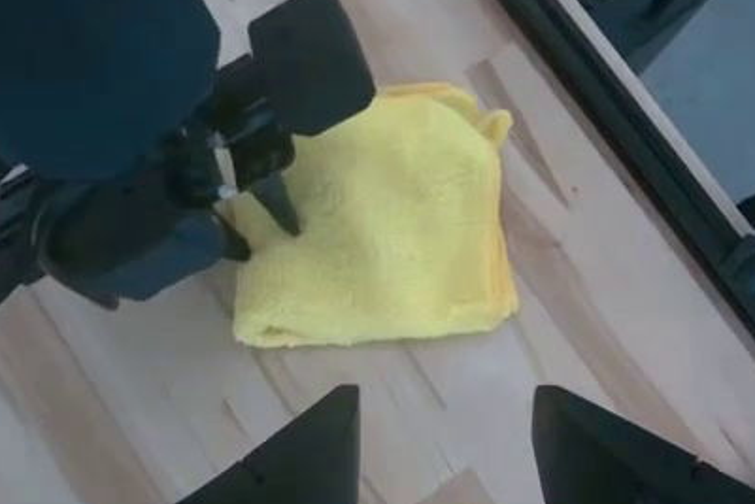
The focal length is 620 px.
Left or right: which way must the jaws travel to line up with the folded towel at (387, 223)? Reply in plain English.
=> The side of the gripper that the folded towel at (387, 223) is on is the left.
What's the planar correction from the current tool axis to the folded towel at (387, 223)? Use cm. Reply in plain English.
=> To line the gripper up with the folded towel at (387, 223) in its own frame, it should move 1.2 centimeters to the left and 2.1 centimeters down.
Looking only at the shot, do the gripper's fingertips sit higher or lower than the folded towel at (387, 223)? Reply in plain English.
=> The gripper's fingertips are lower in the shot.
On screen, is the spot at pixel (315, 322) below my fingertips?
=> No.
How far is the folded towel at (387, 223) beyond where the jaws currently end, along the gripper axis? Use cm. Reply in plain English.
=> The forward distance from the fingertips along the approach axis to the folded towel at (387, 223) is 23.2 centimeters.
